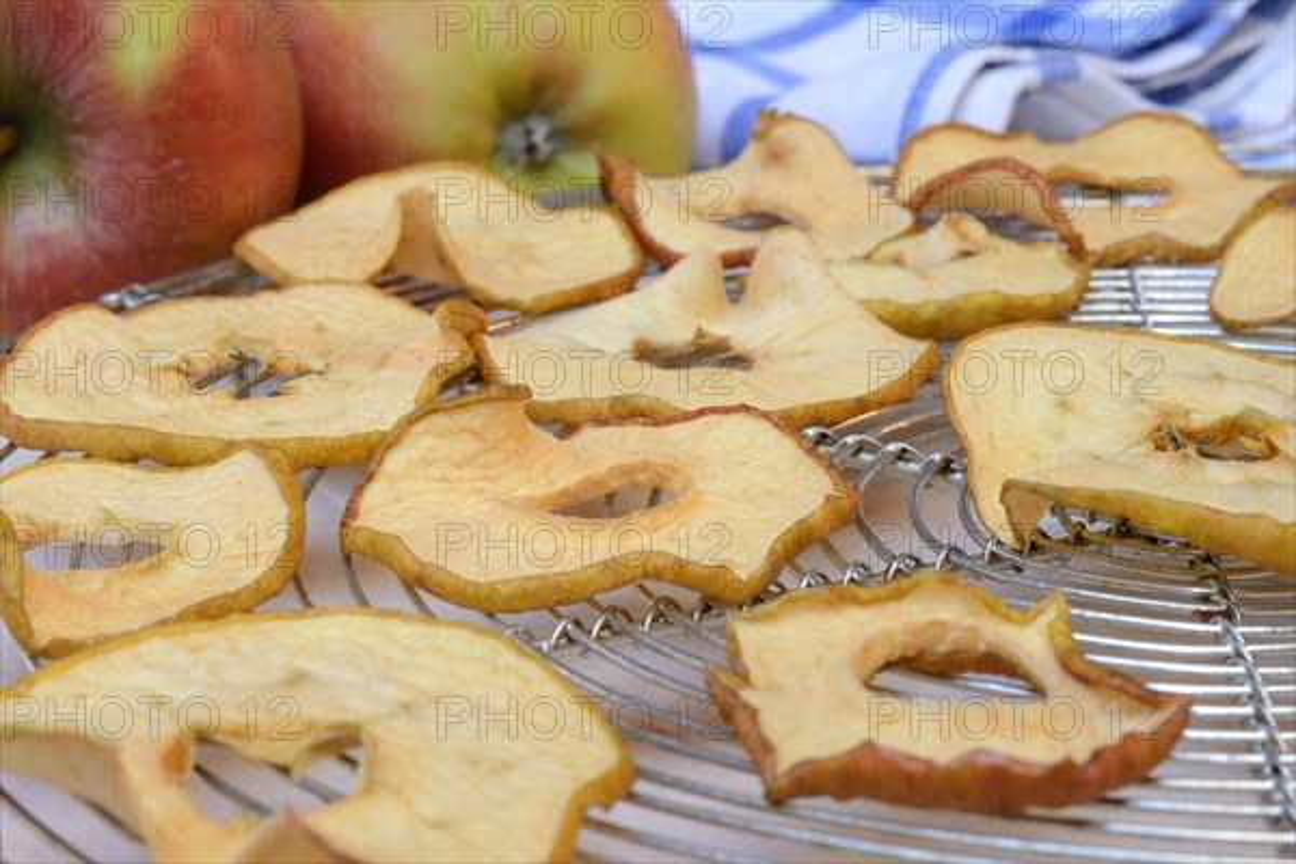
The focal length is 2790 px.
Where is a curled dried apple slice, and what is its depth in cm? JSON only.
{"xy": [528, 482], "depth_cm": 35.5}
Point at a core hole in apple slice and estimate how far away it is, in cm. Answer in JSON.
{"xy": [96, 551], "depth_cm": 36.1}
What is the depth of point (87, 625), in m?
0.326
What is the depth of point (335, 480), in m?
0.382
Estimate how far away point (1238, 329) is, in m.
0.417
